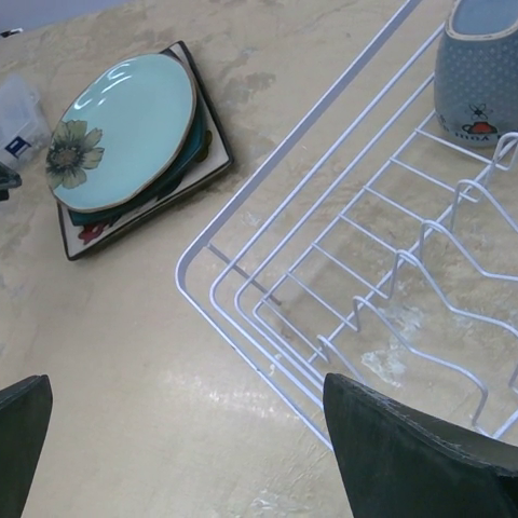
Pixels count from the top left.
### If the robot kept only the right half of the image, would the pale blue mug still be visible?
Yes

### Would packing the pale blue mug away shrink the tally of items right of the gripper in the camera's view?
Yes

